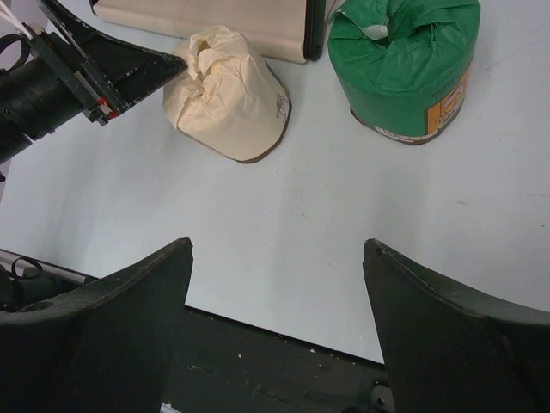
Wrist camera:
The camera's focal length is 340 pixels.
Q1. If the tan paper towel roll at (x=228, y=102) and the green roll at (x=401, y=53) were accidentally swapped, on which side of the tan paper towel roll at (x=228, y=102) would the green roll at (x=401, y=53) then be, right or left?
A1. left

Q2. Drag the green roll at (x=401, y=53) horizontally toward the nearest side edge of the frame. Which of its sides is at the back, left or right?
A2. left

